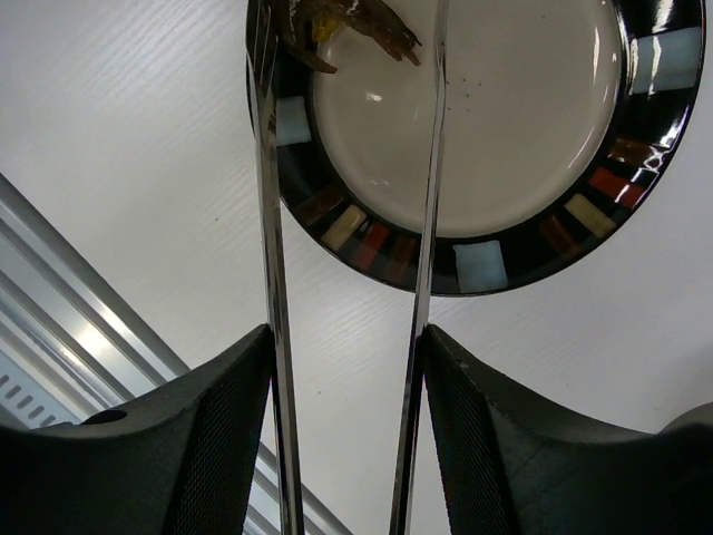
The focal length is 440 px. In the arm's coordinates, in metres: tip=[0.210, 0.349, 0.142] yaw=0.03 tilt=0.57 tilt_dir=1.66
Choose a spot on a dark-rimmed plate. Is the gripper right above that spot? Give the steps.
Dark-rimmed plate: at (369, 240)
Where the gripper would land: (355, 251)
Offset right in the picture ≈ 0.008 m
Offset up in the picture ≈ 0.006 m
Picture right, in the arm's axes = (cos(yaw), sin(yaw)) = (cos(0.03), sin(0.03)) = (1.000, 0.030)
Picture up, in the arm's axes = (-sin(yaw), cos(yaw)) = (-0.030, 1.000)
Move = offset right · picture right + offset up · picture up = 0.008 · (1.000, 0.030) + 0.006 · (-0.030, 1.000) = (0.008, 0.006) m
New position = tip + move = (0.210, 0.349) + (0.008, 0.006) = (0.218, 0.355) m
Length of the move = √(0.008² + 0.006²) = 0.010 m
Lined up (within 0.02 m)? 0.010 < 0.02, so yes
